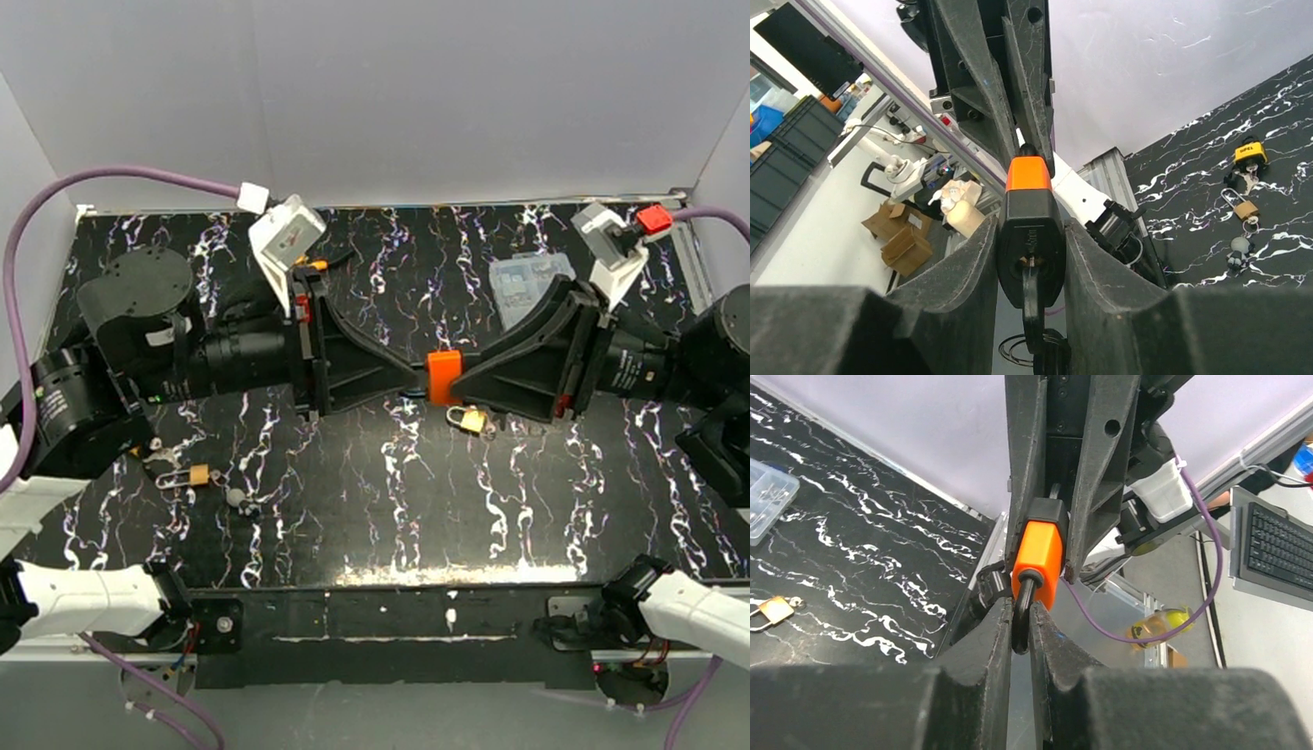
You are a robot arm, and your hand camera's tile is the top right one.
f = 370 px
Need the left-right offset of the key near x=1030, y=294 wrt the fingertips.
right by 0.5 centimeters

